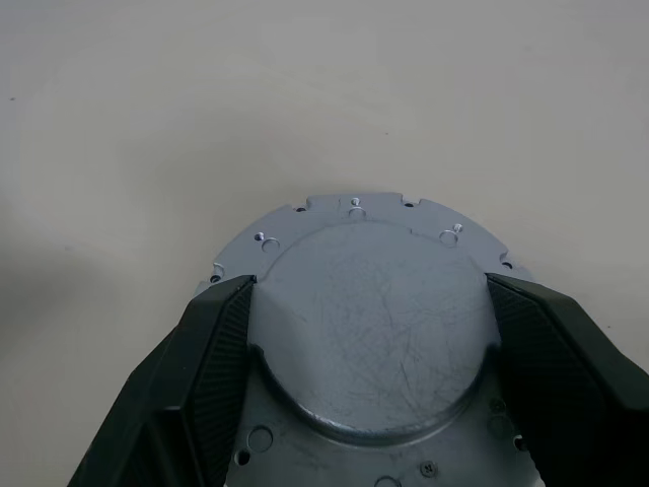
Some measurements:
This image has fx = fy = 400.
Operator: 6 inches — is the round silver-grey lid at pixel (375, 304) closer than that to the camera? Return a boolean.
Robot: True
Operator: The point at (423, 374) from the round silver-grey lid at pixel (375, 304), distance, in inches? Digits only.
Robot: 0.7
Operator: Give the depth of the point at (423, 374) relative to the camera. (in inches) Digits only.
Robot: 3.2
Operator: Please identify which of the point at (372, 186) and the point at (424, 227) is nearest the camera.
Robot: point at (424, 227)
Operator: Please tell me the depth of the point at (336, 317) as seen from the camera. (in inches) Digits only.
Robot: 3.5
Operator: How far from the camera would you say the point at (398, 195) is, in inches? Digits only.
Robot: 4.6
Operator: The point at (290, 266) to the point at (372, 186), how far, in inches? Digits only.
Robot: 2.7
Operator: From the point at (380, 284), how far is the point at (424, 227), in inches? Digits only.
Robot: 1.0
